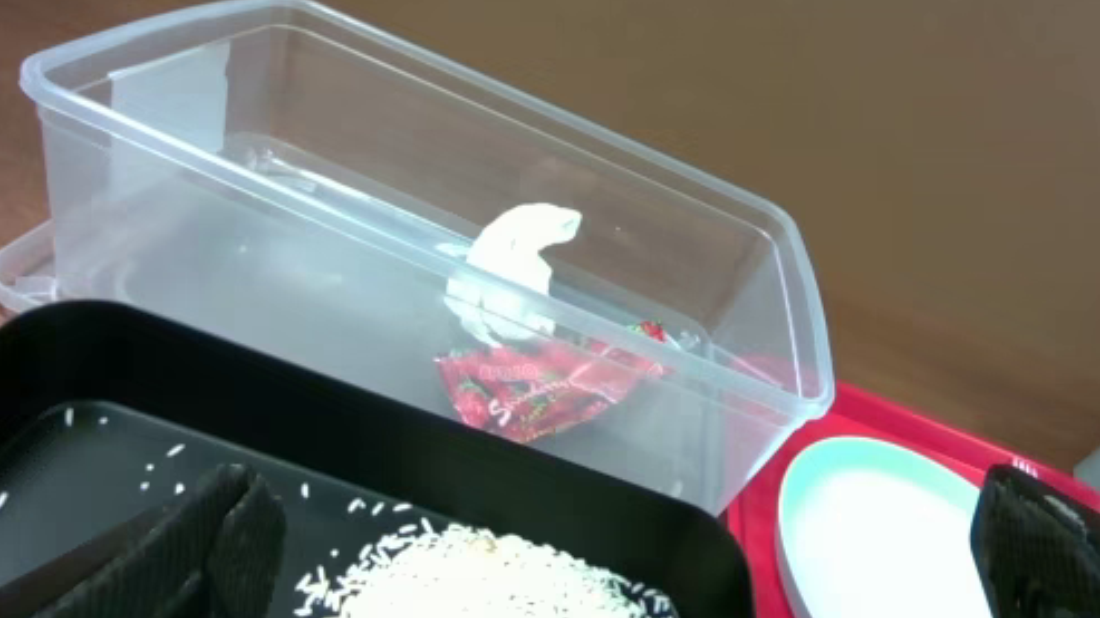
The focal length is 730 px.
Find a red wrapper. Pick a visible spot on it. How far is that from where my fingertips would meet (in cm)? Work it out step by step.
Where the fingertips would meet: pixel (622, 504), depth ≈ 9.5 cm
Red wrapper: pixel (525, 393), depth ≈ 27.7 cm
Forward = object depth − fingertip depth = 27.7 − 9.5 = 18.2 cm
Right of the fingertips ≈ -3.9 cm
Down from the fingertips ≈ 2.2 cm
Distance = √(forward² + right² + down²) = √(18.2² + (-3.9)² + 2.2²) = 18.7 cm
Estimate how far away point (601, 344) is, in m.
0.259
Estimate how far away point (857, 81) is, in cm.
56.8
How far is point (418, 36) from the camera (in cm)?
57.8
